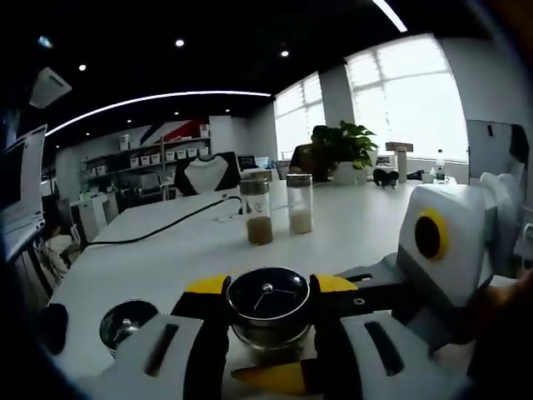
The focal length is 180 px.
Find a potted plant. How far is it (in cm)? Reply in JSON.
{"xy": [343, 147], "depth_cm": 87.7}
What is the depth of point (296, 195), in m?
0.352
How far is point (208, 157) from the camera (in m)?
1.189
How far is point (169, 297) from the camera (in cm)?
17.7
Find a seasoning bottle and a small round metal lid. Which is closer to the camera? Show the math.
Seasoning bottle: at (254, 193), depth ≈ 30.9 cm
Small round metal lid: at (265, 293), depth ≈ 8.9 cm
Compare the depths: 8.9 < 30.9
Answer: small round metal lid
